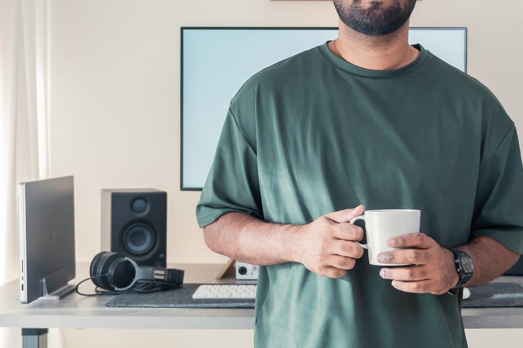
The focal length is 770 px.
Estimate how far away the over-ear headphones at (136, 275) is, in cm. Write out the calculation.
Edge pixels: (90, 269), (183, 279)
Real span ≈ 23.0 cm
Span in the image = sqrt((183 - 90)^2 + (279 - 269)^2) = 94 px
Depth = focal length * real span / span in the image = 770 * 23.0 / 94 = 188.4 cm
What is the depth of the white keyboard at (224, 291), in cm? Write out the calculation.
Edge pixels: (193, 293), (256, 292)
Real span ≈ 14.9 cm
Span in the image = sqrt((256 - 193)^2 + (293 - 292)^2) = 63 px
Depth = focal length * real span / span in the image = 770 * 14.9 / 63 = 182.1 cm
